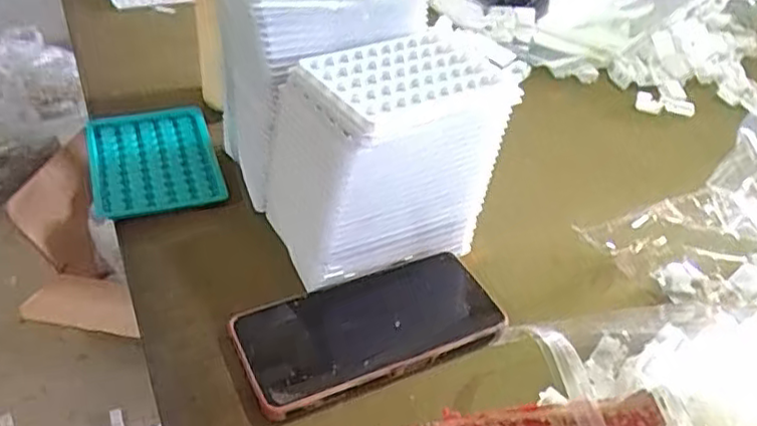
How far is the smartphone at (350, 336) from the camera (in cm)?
42.9
